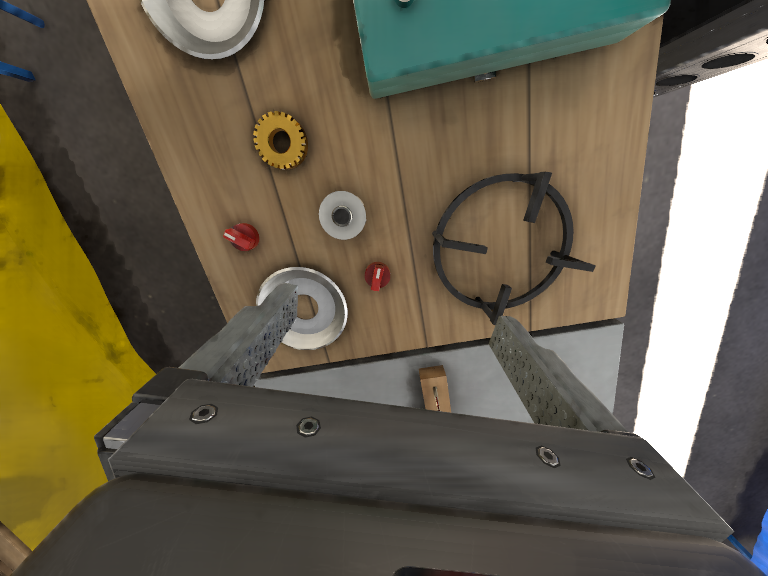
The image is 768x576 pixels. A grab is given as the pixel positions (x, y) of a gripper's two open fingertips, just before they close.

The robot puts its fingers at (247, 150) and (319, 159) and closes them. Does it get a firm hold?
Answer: Yes

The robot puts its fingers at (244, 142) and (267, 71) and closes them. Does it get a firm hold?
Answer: No

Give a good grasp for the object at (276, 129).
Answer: [[275, 175], [292, 106]]

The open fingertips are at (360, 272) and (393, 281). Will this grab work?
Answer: Yes

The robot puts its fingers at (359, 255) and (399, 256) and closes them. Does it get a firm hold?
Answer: No

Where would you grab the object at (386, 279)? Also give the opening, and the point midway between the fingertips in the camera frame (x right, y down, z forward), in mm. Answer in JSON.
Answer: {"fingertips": [[358, 272], [396, 276]], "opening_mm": 54, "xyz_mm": [-9, -19, 380]}

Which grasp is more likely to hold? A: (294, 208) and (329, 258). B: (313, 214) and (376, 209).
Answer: B

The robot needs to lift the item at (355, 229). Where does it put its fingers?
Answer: [[328, 186], [360, 240]]

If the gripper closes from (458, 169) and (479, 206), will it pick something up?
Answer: Yes

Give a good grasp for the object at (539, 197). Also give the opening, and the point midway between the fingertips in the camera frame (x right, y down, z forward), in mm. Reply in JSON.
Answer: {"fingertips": [[450, 174], [474, 210]], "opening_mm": 54, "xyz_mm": [100, -120, 341]}

